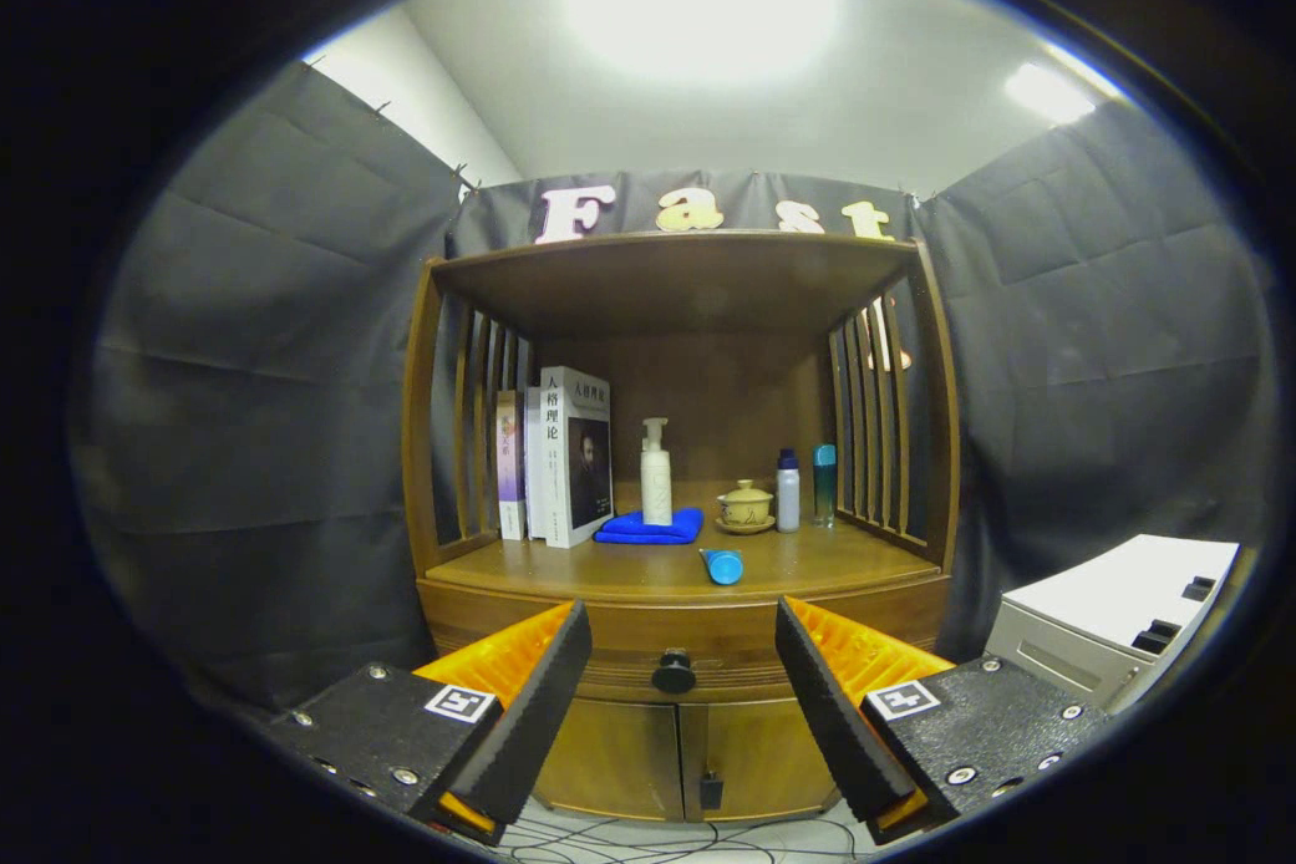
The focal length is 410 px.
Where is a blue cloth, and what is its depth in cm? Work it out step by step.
Pixel: (626, 529)
Opposite edges: (597, 532), (702, 524)
Span in the image = √((702 - 597)² + (532 - 524)²) = 105 px
Real span ≈ 14.6 cm
Distance = focal length · real span / span in the image = 410 · 14.6 / 105 = 57.0 cm
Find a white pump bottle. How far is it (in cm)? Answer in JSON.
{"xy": [654, 457], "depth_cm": 58.9}
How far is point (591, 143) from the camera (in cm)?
181.5
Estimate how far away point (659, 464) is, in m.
0.588
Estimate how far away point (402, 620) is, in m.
0.750
